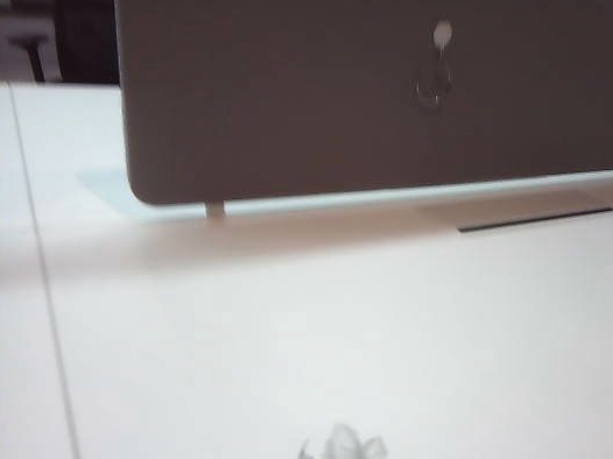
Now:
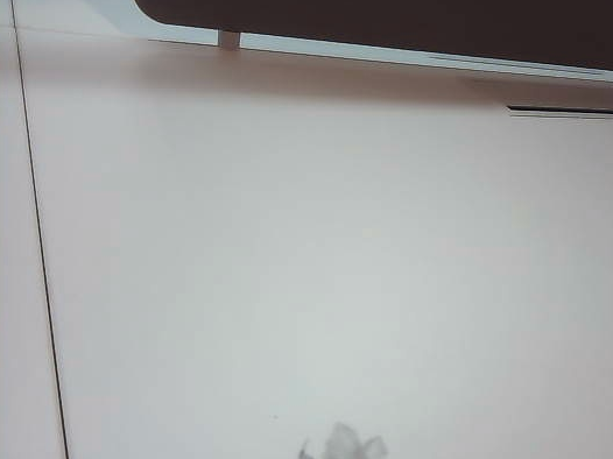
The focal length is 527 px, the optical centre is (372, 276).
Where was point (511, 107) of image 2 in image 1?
[461, 230]
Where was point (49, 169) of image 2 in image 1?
[77, 367]
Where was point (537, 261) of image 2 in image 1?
[486, 385]
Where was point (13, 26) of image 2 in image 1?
[34, 229]
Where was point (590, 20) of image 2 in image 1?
[524, 141]
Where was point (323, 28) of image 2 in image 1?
[294, 188]
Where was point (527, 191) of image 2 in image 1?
[477, 315]
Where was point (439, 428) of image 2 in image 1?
out of view
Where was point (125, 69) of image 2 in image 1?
[131, 255]
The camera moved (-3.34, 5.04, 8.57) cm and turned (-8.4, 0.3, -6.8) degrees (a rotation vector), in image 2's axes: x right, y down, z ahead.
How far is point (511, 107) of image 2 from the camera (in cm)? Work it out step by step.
Match in image 1: (461, 230)
Lens distortion: small
Corrected for the turn = (461, 230) rotated by (8.4, -0.3, 6.8) degrees = (470, 162)
Disparity in y = 162 - 107 = 55 px
Pixels from centre = 162 - 276 = -114 px
Depth = (focal length × move down - pixels from centre × move ahead) / disparity = (527 × 5.04 - (-114) × 8.57) / 55 = (2656.08 - (-976.98)) / 55 = 3633.06 / 55 = 66.1 cm
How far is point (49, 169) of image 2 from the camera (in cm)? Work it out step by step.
Match in image 1: (77, 367)
Lens distortion: small
Corrected for the turn = (77, 367) rotated by (8.4, -0.3, 6.8) degrees = (72, 254)
Disparity in y = 254 - 169 = 85 px
Pixels from centre = 254 - 276 = -22 px
Depth = (focal length × move down - pixels from centre × move ahead) / disparity = (527 × 5.04 - (-22) × 8.57) / 85 = (2656.08 - (-188.54)) / 85 = 2844.62 / 85 = 33.5 cm
